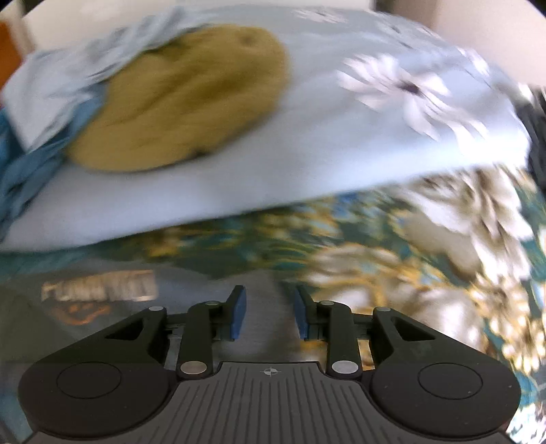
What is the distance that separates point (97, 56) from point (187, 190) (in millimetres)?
264

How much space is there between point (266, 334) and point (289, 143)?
0.167 m

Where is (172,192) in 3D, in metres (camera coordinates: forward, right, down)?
(0.220, -0.090, -0.038)

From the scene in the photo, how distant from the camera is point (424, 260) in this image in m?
0.211

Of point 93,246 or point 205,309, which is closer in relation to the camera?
point 205,309

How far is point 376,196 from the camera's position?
251 millimetres

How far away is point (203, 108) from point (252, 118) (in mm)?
51

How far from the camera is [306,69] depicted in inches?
12.06

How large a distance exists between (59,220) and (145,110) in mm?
160

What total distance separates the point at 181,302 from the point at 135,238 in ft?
0.304

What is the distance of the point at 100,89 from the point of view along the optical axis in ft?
0.762

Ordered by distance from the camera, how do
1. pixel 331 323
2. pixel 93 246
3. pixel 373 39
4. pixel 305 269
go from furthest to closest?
1. pixel 373 39
2. pixel 93 246
3. pixel 305 269
4. pixel 331 323

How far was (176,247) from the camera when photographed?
236mm

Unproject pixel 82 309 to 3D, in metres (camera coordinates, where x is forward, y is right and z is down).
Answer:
(0.208, -0.200, 0.079)

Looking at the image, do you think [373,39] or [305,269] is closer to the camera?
[305,269]

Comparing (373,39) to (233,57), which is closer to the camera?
(233,57)

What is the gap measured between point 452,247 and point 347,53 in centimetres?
33.2

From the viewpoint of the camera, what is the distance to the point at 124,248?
0.240 metres

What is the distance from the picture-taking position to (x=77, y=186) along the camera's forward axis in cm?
23.6

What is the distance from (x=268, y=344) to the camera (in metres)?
0.187

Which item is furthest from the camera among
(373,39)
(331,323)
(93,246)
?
(373,39)

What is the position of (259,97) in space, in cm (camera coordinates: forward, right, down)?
(24.5, -1.2, -14.6)

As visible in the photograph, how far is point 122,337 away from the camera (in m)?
0.071
